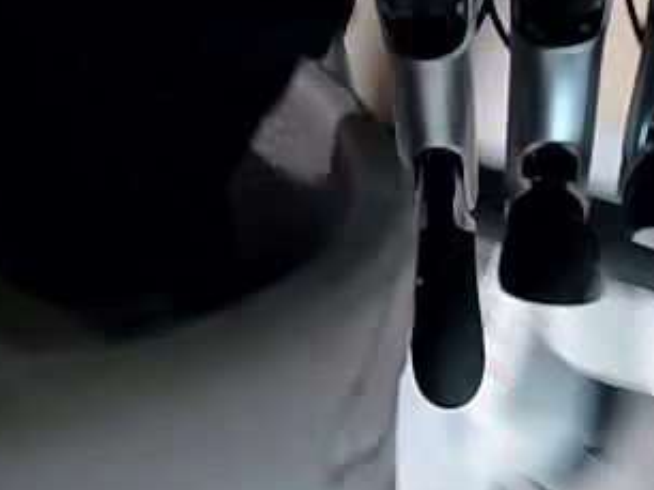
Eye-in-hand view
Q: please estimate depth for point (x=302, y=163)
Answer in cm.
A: 10.6 cm.
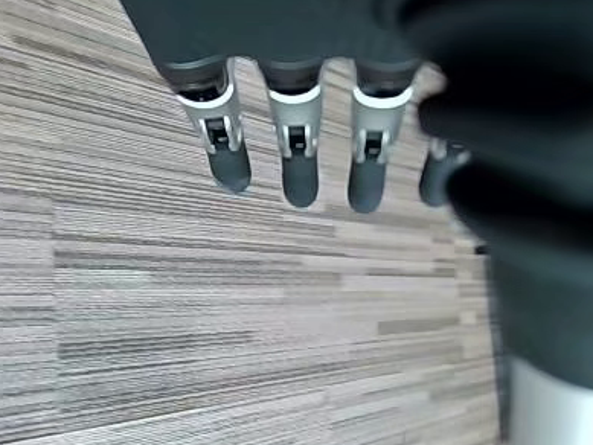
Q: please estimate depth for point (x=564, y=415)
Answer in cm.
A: 6.9 cm.
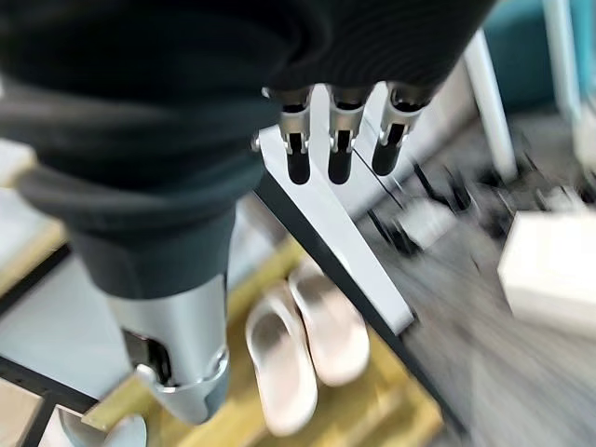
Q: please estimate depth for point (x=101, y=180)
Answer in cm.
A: 5.0 cm.
